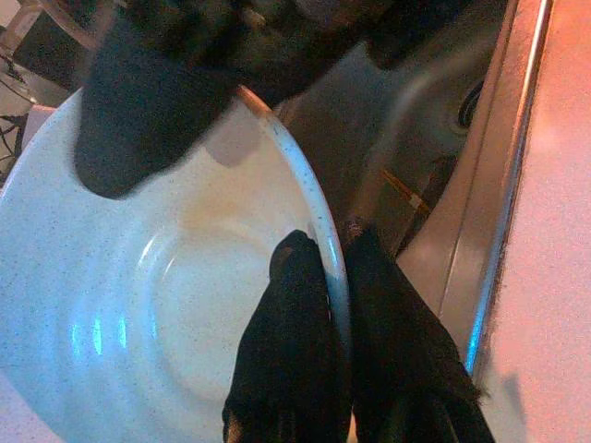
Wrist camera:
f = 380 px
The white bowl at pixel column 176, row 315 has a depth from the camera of 15.5 cm.
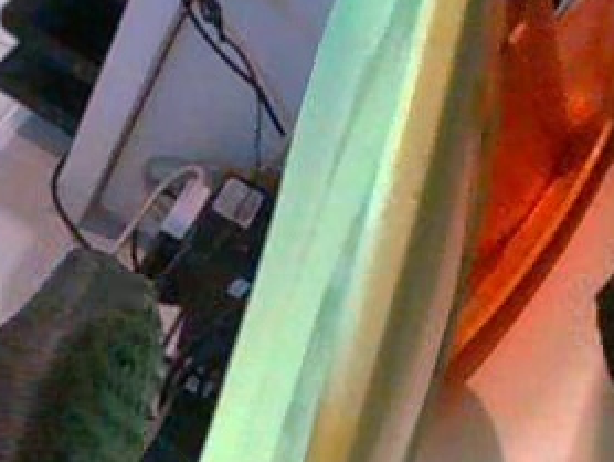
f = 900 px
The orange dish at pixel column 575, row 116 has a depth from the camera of 38.5 cm.
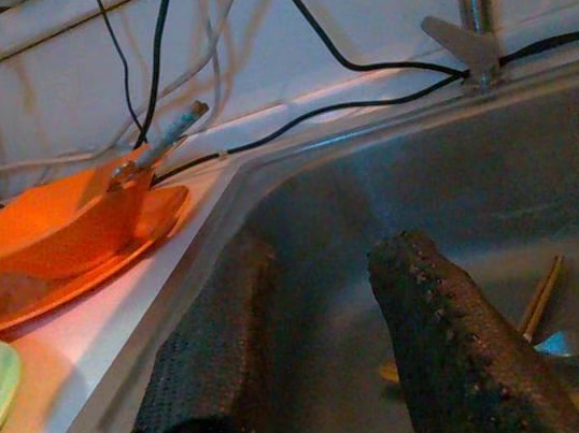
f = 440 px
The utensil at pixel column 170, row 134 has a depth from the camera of 34.2 cm.
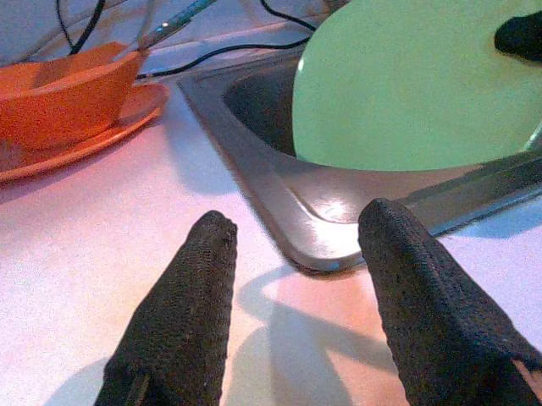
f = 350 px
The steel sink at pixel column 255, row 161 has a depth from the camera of 21.8 cm.
